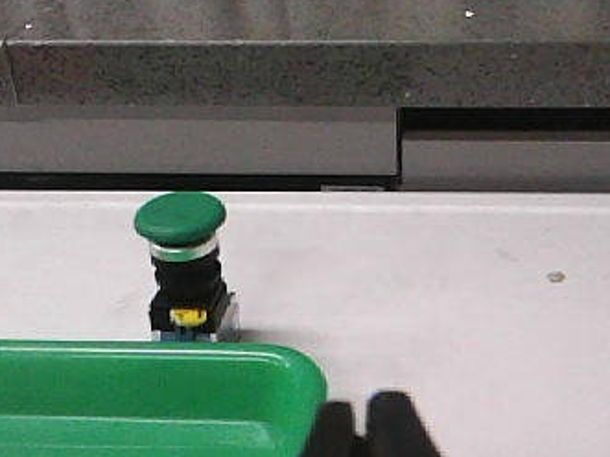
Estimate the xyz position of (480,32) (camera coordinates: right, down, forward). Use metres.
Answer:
(0.098, -0.109, 0.500)

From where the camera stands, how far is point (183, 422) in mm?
382

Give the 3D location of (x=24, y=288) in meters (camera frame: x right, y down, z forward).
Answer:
(-0.146, 0.031, 0.486)

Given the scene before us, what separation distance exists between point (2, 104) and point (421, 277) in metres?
0.27

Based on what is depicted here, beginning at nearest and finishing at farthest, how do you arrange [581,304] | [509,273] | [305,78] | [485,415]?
[485,415]
[581,304]
[509,273]
[305,78]

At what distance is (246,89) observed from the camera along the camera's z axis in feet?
1.71

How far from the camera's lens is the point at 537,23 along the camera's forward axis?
19.97 inches

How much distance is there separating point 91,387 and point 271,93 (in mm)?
208

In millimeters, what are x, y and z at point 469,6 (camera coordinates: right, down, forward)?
(99, -134, 542)

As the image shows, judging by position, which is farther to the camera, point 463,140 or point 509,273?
point 463,140

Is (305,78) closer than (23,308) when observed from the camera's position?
No

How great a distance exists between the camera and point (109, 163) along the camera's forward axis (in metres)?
0.58

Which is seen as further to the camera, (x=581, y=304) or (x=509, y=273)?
(x=509, y=273)

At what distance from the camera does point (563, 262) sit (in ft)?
1.54

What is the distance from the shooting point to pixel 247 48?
0.51 metres

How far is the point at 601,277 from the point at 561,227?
5.2cm

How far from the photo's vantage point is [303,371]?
1.210ft

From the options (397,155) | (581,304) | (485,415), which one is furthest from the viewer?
(397,155)

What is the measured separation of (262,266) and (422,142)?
0.13m

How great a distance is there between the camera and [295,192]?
0.56 meters

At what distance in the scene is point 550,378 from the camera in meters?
0.39

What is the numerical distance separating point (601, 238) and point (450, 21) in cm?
15.1

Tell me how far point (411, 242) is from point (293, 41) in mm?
129
